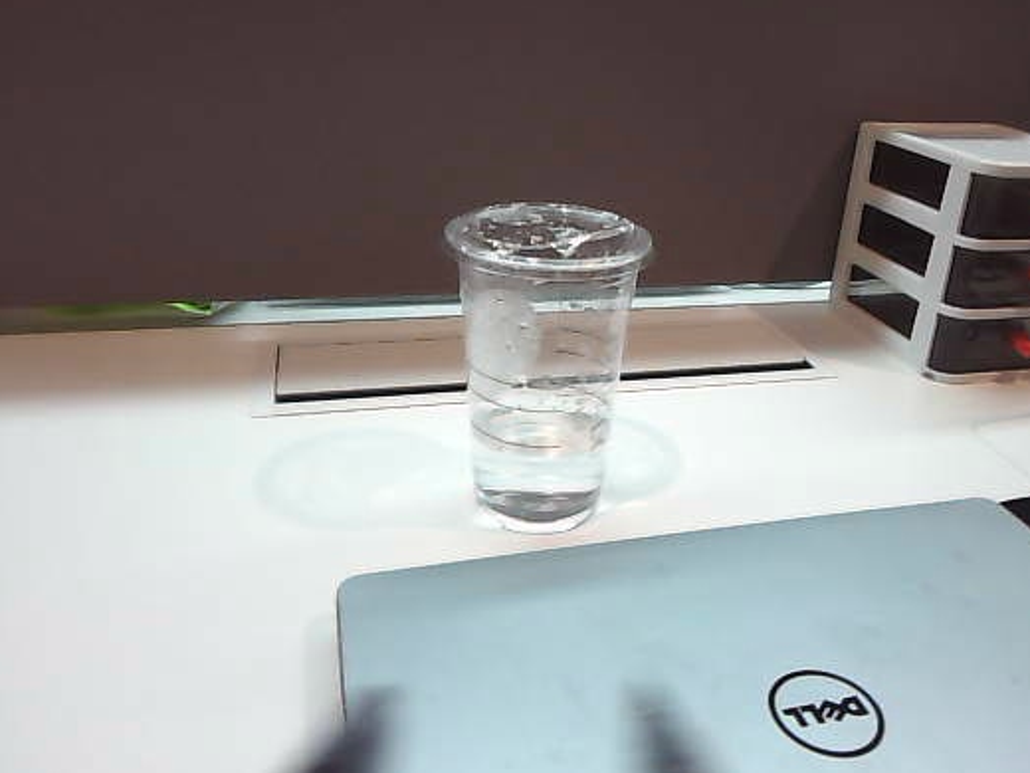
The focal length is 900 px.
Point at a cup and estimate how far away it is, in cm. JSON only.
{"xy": [547, 367], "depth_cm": 40.1}
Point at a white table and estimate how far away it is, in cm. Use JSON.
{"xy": [131, 538], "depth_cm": 41.7}
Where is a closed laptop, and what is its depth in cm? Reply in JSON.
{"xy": [803, 676], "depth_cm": 33.4}
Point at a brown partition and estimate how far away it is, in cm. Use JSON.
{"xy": [448, 60], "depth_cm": 61.6}
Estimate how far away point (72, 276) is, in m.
0.612
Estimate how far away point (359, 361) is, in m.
0.616
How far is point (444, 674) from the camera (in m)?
0.320
